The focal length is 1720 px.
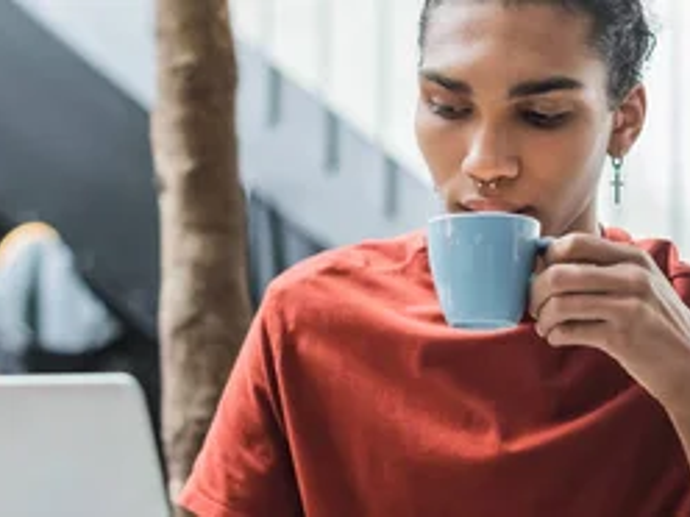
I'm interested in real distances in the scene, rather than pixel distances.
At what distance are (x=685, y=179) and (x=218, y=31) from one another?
115cm

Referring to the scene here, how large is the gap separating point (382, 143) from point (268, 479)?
242cm

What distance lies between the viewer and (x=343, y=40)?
3659 millimetres

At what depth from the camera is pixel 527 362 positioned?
1.15m

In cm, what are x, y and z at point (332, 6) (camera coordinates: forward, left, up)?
(367, 3, 53)

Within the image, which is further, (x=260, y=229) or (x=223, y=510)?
(x=260, y=229)

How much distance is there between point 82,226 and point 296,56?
585 mm

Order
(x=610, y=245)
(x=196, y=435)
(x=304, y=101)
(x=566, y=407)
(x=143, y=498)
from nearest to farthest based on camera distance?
(x=610, y=245)
(x=566, y=407)
(x=143, y=498)
(x=196, y=435)
(x=304, y=101)

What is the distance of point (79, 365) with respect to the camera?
3.67 m

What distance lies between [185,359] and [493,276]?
1.48m

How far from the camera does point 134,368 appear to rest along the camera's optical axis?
3.70 m

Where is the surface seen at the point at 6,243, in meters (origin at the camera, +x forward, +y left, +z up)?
(3.69, 0.71, 0.03)

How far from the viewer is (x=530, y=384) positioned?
1143mm

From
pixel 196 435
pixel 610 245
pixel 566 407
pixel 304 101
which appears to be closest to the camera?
pixel 610 245

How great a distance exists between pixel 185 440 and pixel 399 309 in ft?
3.91

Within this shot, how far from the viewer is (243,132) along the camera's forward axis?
361cm

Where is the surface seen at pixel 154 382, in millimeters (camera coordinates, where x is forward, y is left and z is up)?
(3712, 403, -264)

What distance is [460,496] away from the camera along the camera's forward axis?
113 cm

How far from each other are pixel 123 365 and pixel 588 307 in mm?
2828

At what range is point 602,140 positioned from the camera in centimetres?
115

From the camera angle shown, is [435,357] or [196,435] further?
[196,435]

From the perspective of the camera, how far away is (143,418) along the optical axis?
1371 millimetres

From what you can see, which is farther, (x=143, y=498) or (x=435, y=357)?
(x=143, y=498)
